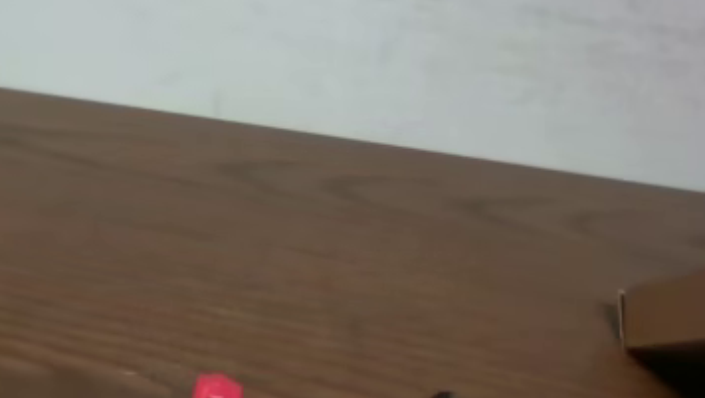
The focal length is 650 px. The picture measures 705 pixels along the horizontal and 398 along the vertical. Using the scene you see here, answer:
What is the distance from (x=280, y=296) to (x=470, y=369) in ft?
0.391

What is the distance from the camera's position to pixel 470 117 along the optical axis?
63.5cm

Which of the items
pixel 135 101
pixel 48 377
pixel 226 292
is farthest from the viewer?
pixel 135 101

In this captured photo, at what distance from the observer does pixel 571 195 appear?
621mm

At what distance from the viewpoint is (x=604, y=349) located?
1.388 feet

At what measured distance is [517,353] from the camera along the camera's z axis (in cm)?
40.0

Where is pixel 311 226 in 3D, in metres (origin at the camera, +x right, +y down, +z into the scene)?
(-0.032, 0.021, 0.481)

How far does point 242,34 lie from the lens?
585 millimetres

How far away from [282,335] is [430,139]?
327 millimetres

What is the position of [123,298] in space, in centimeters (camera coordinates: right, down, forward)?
(-13.6, 5.9, 36.5)

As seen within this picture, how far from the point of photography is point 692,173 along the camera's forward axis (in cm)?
67.5

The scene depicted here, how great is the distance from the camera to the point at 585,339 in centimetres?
42.7

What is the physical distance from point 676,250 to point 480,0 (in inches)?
10.26

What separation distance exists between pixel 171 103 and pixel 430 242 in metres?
0.289

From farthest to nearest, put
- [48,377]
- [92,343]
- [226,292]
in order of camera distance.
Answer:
[226,292] → [92,343] → [48,377]

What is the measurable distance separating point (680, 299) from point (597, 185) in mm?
274

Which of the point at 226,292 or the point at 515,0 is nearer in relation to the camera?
the point at 226,292

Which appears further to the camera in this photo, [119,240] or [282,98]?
[282,98]

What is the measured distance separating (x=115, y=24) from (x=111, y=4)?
0.059 ft

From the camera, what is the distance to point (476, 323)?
417 mm

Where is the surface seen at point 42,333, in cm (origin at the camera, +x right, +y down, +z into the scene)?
(-16.7, 7.3, 32.4)

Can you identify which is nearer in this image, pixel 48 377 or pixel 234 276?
pixel 48 377

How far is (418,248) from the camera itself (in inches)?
19.03
